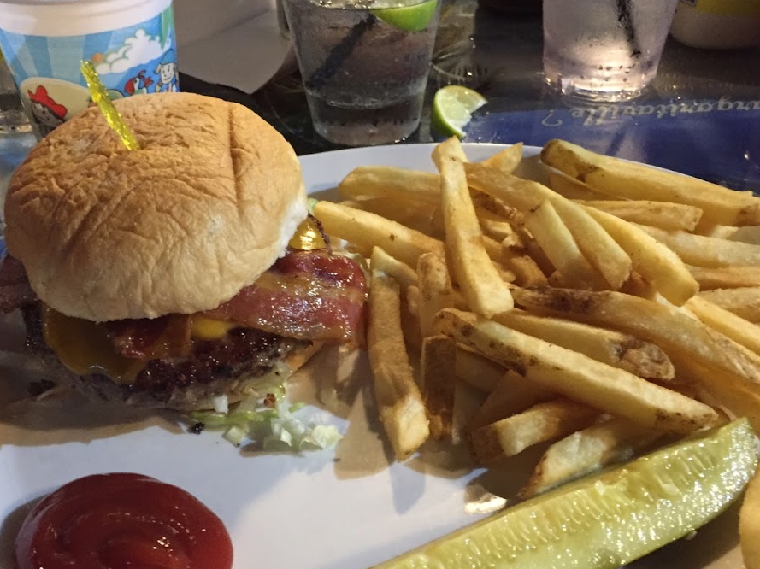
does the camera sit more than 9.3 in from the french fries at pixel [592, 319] yes
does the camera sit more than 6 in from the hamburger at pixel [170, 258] yes
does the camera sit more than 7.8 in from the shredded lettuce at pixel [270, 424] yes
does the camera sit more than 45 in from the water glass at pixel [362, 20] no
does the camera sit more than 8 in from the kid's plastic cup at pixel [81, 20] yes
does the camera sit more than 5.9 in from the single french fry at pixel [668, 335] yes
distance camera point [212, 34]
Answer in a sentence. Along the camera's viewing axis, point [212, 34] is 25.5 in out.
